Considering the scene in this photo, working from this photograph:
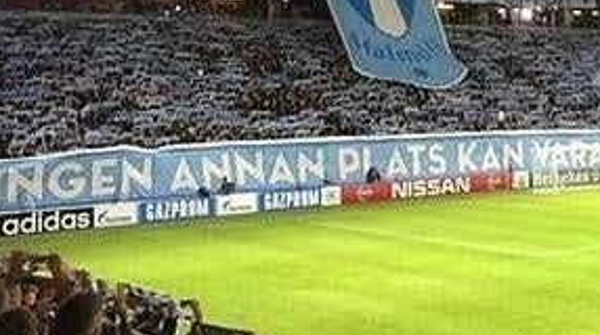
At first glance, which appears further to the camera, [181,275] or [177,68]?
[177,68]

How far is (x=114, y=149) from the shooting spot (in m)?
32.7

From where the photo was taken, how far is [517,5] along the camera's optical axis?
56.3 meters

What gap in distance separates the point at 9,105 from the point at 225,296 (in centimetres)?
2020

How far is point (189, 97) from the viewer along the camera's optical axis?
42423 mm

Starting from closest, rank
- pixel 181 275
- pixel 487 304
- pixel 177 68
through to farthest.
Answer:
pixel 487 304, pixel 181 275, pixel 177 68

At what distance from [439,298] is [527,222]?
1107cm

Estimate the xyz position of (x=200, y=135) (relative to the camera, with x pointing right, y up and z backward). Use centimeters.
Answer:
(-335, 112, -3868)

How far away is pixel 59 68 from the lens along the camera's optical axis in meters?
41.9

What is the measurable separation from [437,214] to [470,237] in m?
5.36

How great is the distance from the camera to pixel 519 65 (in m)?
53.0

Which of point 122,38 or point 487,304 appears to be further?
point 122,38

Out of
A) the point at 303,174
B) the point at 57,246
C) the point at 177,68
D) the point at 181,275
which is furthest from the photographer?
the point at 177,68

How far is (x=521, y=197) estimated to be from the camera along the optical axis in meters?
37.4

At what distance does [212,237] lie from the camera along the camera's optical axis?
29123 mm

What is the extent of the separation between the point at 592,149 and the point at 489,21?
16367mm

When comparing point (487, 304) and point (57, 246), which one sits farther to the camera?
point (57, 246)

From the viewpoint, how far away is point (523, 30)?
186 ft

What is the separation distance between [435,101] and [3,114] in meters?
17.8

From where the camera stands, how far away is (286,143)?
36.0 metres

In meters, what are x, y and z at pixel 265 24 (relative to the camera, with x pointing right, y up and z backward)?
(-1.51, 6.36, -49.71)

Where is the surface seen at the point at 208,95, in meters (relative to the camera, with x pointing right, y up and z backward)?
(-3.41, 2.75, -42.88)

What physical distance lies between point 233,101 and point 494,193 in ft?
35.0
